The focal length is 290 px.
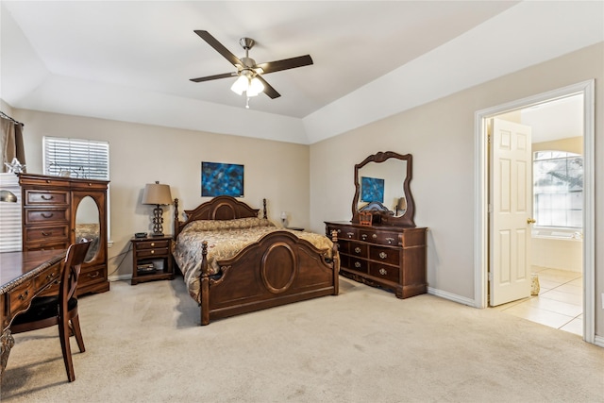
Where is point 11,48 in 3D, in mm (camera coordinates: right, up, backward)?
(-2986, 1573, -2947)

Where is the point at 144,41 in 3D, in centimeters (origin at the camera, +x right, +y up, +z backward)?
(-169, 172, -309)

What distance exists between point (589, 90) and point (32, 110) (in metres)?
6.66

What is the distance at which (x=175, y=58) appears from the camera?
3463mm

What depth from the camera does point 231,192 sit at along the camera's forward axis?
567 centimetres

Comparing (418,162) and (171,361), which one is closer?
(171,361)

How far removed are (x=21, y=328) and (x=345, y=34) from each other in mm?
3647

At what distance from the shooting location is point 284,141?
624 centimetres

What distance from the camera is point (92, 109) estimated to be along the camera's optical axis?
443 centimetres

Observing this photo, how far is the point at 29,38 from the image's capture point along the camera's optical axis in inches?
118

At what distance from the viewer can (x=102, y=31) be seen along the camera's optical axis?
2.90 meters

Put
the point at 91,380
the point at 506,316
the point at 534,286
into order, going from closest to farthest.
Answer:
the point at 91,380 → the point at 506,316 → the point at 534,286

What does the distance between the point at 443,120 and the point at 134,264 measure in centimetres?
492

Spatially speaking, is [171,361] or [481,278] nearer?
[171,361]

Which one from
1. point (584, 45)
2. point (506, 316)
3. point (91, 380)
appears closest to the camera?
point (91, 380)

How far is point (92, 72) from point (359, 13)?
3513mm

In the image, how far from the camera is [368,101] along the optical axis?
4.50m

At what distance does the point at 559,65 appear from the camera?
2.67 meters

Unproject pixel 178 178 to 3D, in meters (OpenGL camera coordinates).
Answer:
(-2.23, 0.41, -5.18)

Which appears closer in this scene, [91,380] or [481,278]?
[91,380]

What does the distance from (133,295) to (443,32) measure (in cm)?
490

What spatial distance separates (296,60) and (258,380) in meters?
2.65

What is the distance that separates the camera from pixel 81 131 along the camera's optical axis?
178 inches
